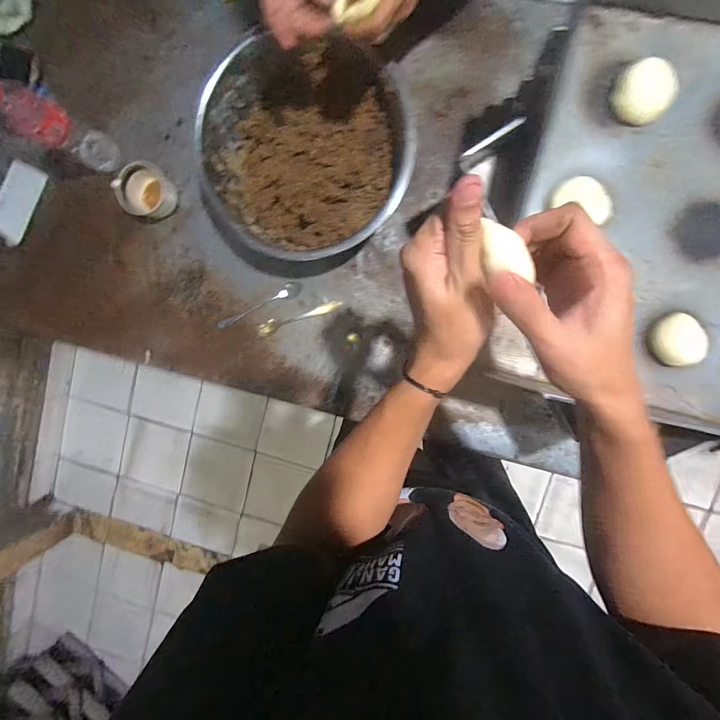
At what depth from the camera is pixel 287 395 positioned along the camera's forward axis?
73.8 cm

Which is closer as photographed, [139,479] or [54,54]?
[54,54]

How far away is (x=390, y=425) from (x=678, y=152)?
462 mm

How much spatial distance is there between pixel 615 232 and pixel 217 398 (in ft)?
4.890

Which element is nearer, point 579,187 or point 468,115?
point 579,187

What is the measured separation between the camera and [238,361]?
29.25 inches

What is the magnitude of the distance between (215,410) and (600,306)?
1.573 meters

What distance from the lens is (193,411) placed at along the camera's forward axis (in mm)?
1587

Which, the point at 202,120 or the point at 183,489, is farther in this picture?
the point at 183,489

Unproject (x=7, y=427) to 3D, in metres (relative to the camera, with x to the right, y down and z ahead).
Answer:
(-1.454, 0.277, 1.477)

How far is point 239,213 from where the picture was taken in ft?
2.131

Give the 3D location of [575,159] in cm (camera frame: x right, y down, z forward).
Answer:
(25.9, -24.1, 43.1)

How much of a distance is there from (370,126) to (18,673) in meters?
2.807

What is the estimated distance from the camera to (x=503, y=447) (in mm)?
706

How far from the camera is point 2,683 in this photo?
1771 millimetres

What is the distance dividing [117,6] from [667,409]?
1.159m

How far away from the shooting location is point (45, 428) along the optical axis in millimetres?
1646

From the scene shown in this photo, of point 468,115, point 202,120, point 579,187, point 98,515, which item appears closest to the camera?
point 579,187

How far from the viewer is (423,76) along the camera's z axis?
2.190 ft

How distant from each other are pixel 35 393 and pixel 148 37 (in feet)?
4.991

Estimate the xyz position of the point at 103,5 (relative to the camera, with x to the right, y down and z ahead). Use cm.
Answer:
(-49.6, -68.5, 69.2)

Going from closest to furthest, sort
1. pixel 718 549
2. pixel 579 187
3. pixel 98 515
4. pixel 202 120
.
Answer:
pixel 579 187 → pixel 202 120 → pixel 718 549 → pixel 98 515

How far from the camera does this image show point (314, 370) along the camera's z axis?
28.61 inches
